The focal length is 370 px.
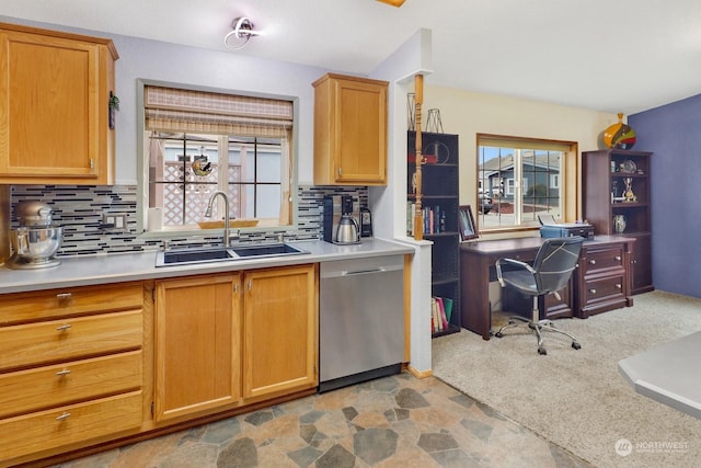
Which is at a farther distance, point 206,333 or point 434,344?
point 434,344

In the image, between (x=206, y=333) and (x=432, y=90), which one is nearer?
(x=206, y=333)

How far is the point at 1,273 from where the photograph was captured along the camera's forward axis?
72.0 inches

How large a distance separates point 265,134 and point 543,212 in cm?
360

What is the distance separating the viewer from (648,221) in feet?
16.6

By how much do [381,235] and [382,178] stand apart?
18.8 inches

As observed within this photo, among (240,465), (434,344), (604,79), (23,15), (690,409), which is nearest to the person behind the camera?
(690,409)

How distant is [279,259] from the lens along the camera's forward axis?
7.34ft

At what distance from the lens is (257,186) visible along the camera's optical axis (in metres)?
3.02

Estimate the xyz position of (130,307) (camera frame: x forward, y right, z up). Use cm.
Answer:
(191, -112, -37)

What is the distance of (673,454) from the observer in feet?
6.12

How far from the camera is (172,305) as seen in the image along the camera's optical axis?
2.00 meters

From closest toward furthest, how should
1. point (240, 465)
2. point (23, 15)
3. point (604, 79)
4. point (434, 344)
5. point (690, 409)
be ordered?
point (690, 409), point (240, 465), point (23, 15), point (434, 344), point (604, 79)

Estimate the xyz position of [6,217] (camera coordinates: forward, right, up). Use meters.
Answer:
(2.10, -1.93, 0.09)

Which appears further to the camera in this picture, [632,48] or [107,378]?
[632,48]

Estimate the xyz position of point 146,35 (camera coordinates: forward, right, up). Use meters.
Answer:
(2.44, -1.33, 1.29)

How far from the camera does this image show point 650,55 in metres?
3.54

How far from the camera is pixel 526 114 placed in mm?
4324

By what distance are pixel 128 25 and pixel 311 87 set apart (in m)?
1.27

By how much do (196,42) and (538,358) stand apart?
3444 millimetres

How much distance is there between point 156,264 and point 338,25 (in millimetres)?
1920

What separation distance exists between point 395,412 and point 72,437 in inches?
65.9

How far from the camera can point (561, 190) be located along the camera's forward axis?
4.88m
